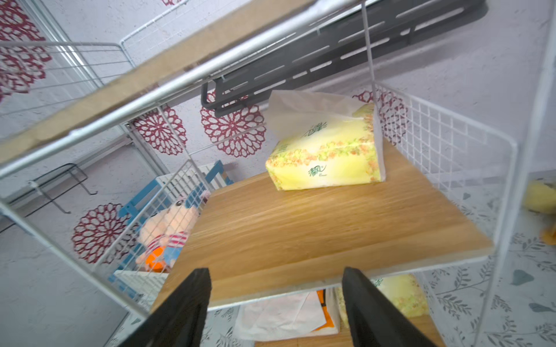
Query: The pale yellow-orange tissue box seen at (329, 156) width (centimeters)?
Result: 11 centimeters
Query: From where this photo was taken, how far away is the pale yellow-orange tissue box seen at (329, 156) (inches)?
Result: 8 inches
